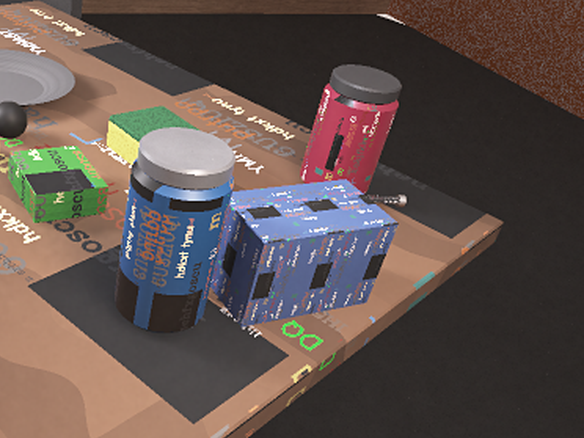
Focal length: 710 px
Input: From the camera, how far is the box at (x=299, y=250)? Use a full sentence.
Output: The box at (x=299, y=250) sits 544 mm from the camera.
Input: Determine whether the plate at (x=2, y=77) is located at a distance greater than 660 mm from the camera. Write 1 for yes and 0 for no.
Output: 1
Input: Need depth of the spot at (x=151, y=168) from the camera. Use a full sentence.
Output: Along the camera's viewing axis, the spot at (x=151, y=168) is 462 mm out.
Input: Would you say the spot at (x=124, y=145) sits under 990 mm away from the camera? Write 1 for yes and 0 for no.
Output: 1
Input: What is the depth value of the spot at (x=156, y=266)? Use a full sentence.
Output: The spot at (x=156, y=266) lies at roughly 490 mm from the camera.
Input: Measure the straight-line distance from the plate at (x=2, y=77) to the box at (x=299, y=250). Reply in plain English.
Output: Straight-line distance, the plate at (x=2, y=77) to the box at (x=299, y=250): 514 mm.
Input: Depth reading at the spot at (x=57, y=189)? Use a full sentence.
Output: From where the picture was taken, the spot at (x=57, y=189) is about 609 mm away.
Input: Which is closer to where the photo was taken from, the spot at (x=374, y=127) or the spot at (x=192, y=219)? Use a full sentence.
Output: Checking the spot at (x=374, y=127) against the spot at (x=192, y=219), the one with less depth is the spot at (x=192, y=219).
